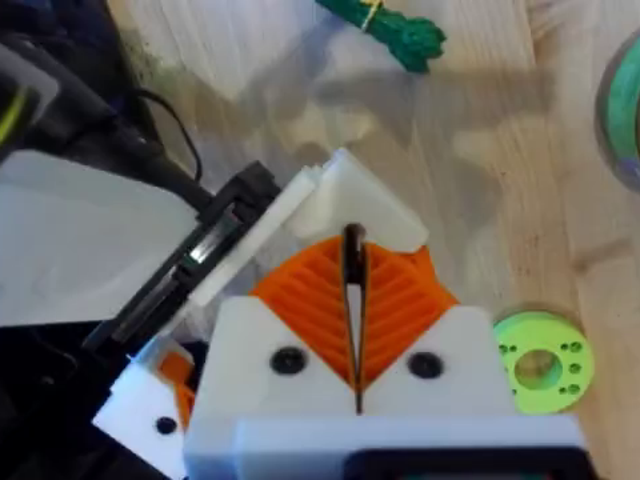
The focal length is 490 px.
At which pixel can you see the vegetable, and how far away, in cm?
(383, 24), 32.3 cm

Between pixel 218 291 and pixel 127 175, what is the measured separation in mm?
59

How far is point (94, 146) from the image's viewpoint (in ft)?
0.651

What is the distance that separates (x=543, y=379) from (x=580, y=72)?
245 millimetres

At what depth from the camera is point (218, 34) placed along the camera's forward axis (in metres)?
0.362

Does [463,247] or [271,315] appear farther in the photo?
[463,247]

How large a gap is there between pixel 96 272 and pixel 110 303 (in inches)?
0.93

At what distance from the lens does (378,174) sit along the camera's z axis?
0.376 m

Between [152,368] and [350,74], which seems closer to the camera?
[152,368]

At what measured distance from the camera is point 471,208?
374 millimetres

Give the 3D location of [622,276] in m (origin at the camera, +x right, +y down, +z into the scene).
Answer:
(0.239, 0.029, 0.373)

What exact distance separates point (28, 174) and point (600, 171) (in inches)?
14.25

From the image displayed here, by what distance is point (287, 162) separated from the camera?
0.384m

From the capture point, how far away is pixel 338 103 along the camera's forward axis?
36.5cm

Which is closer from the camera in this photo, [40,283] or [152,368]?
[40,283]

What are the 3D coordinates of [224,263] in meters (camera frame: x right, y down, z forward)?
(-0.038, 0.009, 0.200)

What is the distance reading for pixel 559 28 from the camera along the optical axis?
0.328m

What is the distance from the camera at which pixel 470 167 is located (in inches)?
14.37
